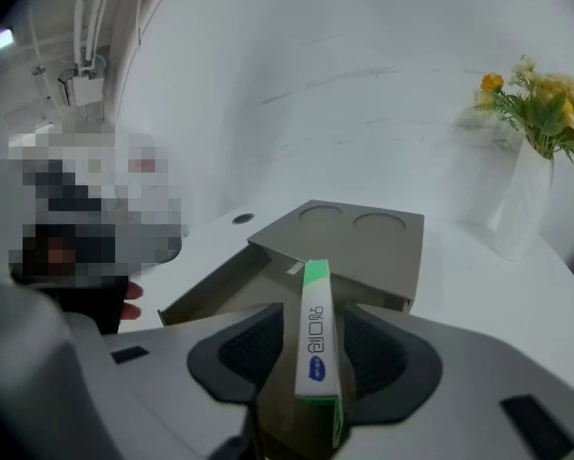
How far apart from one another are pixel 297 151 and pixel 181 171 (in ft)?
2.44

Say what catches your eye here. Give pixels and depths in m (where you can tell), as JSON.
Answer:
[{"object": "white vase", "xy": [526, 205]}, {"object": "grey-brown cardboard container", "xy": [364, 234], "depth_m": 0.199}]

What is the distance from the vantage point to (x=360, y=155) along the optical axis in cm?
30.0

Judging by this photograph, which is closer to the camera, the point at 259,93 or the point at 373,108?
the point at 373,108

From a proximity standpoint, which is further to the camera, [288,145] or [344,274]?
[288,145]

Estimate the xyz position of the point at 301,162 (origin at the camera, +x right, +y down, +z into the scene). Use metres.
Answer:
(0.032, -0.169, 0.388)

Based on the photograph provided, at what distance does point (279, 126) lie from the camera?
373 millimetres

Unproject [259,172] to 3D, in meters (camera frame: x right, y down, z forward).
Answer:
(-0.088, -0.173, 0.485)

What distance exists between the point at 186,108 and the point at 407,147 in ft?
2.62

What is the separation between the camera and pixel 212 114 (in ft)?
1.58

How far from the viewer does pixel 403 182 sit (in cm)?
27.3

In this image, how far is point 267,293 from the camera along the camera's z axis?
25.1 cm

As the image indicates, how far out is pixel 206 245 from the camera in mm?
383

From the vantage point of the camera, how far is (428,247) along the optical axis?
8.38 inches

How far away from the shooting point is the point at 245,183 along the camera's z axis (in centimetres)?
54.5

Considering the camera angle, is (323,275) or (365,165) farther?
(365,165)

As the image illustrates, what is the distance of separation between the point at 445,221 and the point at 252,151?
0.53 m

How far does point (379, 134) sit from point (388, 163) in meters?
0.06
